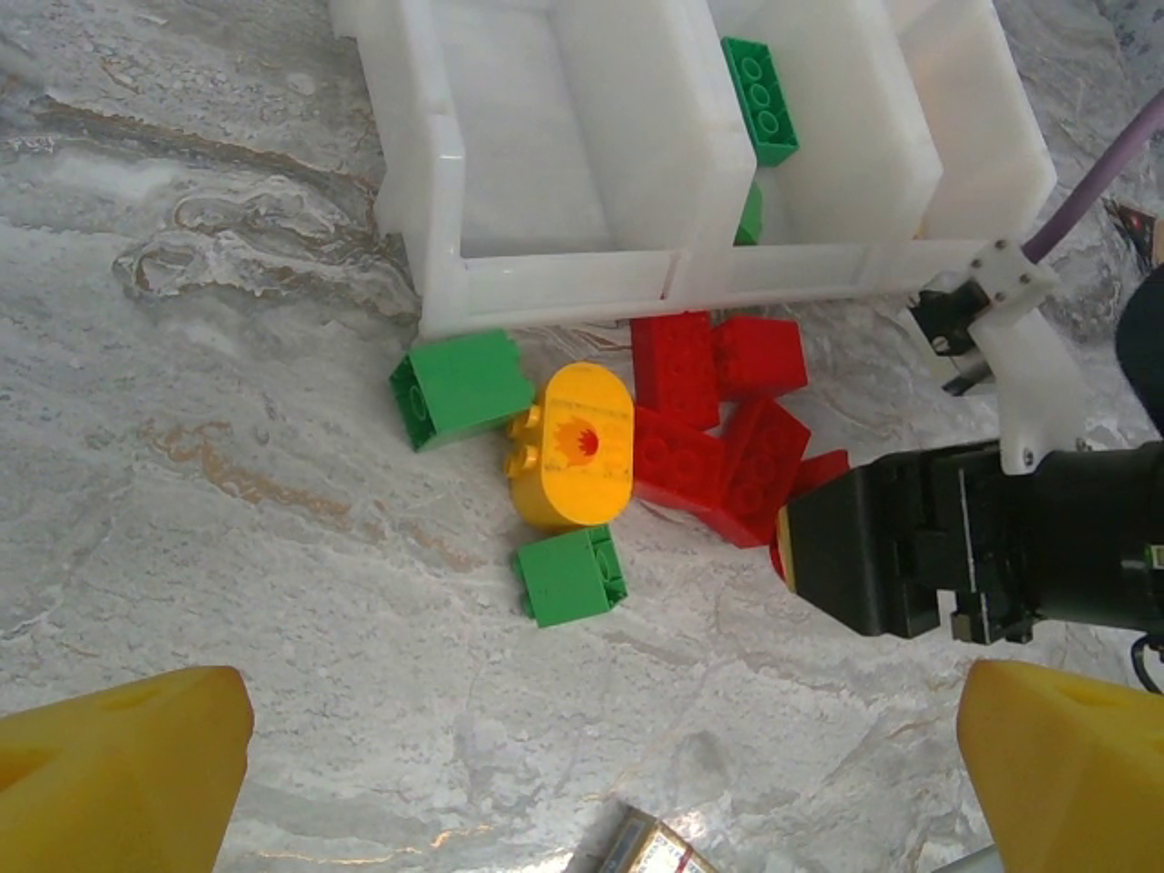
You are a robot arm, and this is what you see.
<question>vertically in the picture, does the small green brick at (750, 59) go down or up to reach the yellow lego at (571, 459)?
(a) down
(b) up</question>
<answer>a</answer>
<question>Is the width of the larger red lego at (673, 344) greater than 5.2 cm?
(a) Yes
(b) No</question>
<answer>b</answer>
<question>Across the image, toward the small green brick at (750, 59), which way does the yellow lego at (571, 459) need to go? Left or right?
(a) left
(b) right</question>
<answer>b</answer>
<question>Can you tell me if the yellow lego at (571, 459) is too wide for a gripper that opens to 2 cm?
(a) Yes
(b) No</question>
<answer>a</answer>
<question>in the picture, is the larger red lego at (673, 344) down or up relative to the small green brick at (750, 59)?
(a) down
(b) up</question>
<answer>a</answer>
